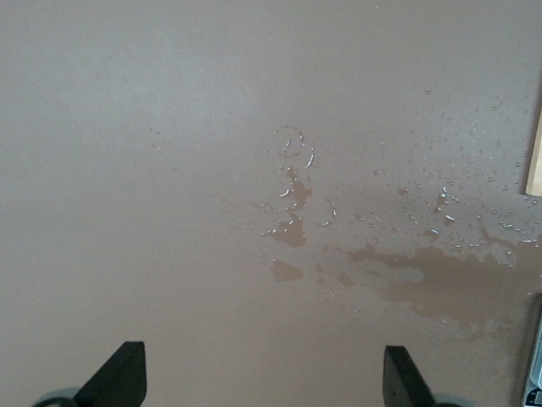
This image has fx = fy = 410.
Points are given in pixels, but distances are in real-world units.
The point at [309, 253] to the point at [264, 128], how far? 19.8 cm.
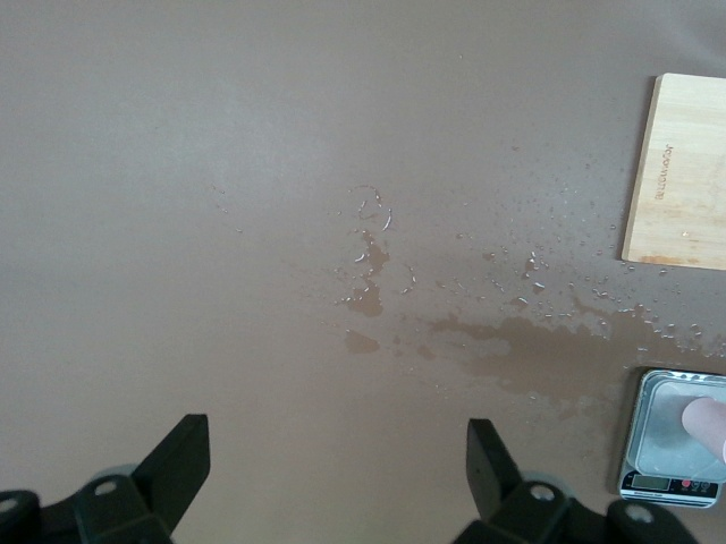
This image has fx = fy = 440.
The point at [342, 230] to the point at [562, 193], how far? 29.9 cm.
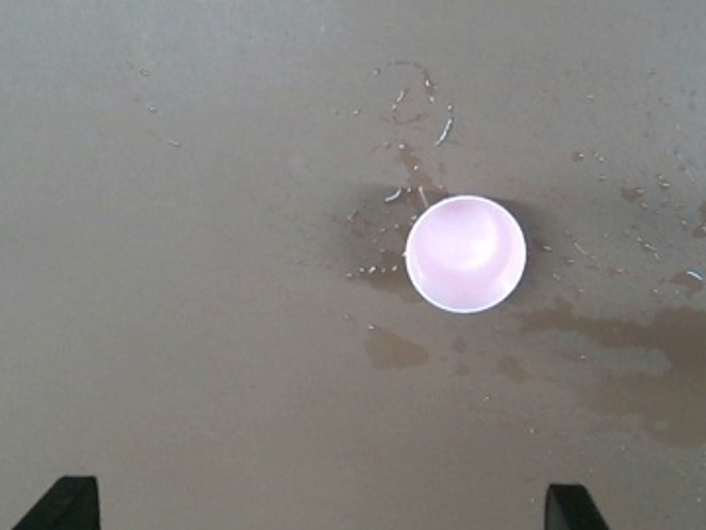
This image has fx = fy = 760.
The point at [4, 63] to the point at [184, 294], how far? 21.8 cm.
